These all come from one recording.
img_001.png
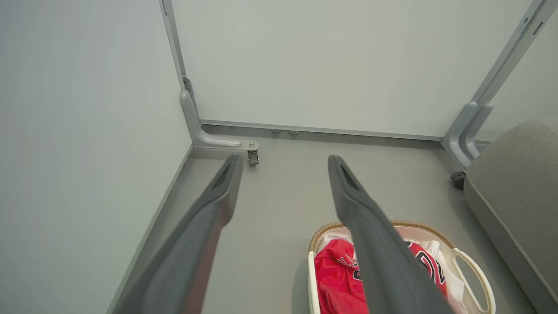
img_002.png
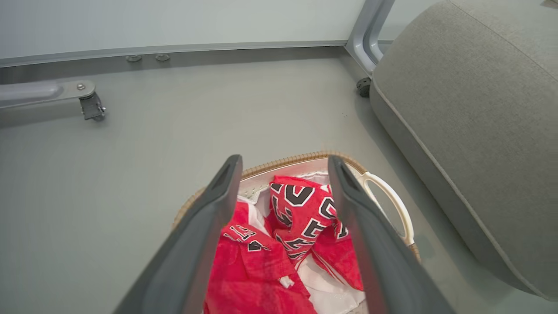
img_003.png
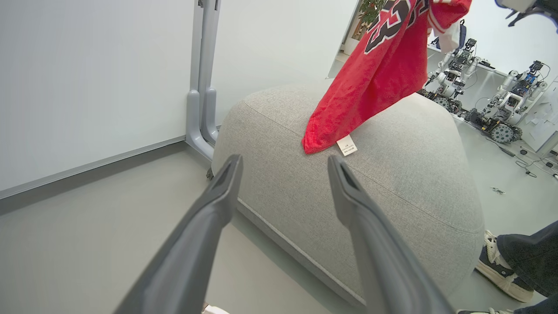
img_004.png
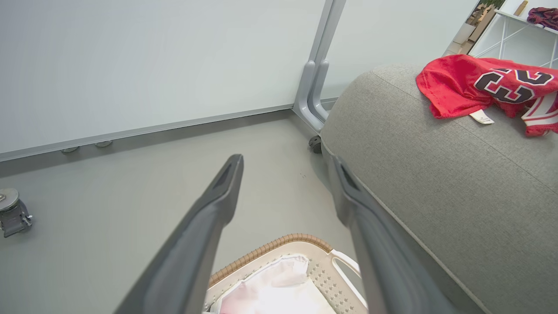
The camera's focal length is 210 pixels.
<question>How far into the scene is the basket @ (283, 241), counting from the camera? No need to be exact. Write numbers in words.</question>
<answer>three hundred thirty-eight millimetres</answer>
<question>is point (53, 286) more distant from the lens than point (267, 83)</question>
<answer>no</answer>
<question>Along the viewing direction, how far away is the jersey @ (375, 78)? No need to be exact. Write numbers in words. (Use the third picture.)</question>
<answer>three hundred forty-one millimetres</answer>
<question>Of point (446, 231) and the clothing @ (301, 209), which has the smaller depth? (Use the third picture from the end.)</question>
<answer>the clothing @ (301, 209)</answer>
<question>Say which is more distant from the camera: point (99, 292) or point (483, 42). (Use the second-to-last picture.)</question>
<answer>point (483, 42)</answer>
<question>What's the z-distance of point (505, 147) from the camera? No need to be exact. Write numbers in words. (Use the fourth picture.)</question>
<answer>three hundred twenty-two millimetres</answer>
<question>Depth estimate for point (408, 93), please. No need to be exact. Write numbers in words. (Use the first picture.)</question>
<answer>seven hundred twenty-one millimetres</answer>
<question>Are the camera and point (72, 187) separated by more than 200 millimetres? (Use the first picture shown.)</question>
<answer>yes</answer>
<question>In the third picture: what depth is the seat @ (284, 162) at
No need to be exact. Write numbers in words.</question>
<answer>four hundred eighteen millimetres</answer>
